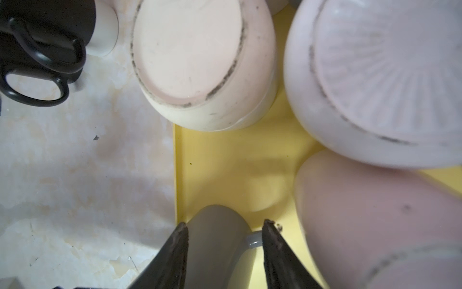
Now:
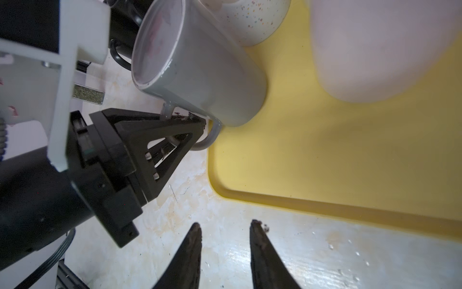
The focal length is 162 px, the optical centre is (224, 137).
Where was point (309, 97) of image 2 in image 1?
[290, 217]
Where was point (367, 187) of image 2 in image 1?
out of view
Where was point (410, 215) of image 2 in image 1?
out of view
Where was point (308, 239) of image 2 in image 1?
out of view
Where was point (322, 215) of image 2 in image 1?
out of view
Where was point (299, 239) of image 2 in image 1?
out of view
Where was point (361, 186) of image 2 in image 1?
out of view
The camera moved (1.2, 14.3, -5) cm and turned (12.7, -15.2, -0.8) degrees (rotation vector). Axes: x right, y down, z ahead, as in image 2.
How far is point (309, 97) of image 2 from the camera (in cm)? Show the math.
Match in image 1: (290, 217)
Lens distortion: small, but non-square pixels can throw off triangulation
Depth by eye ≈ 16.6 cm
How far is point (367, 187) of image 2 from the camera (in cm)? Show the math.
Match in image 1: out of view, so can't triangulate
Depth by eye ≈ 13.2 cm
